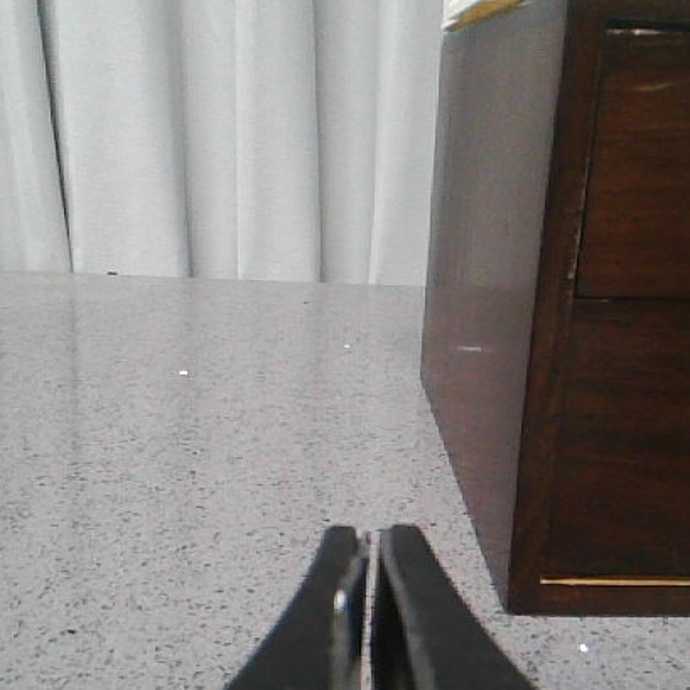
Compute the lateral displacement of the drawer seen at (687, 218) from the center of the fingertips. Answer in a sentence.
It's 3.9 inches right.
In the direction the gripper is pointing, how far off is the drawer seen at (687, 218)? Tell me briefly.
Approximately 6.1 inches.
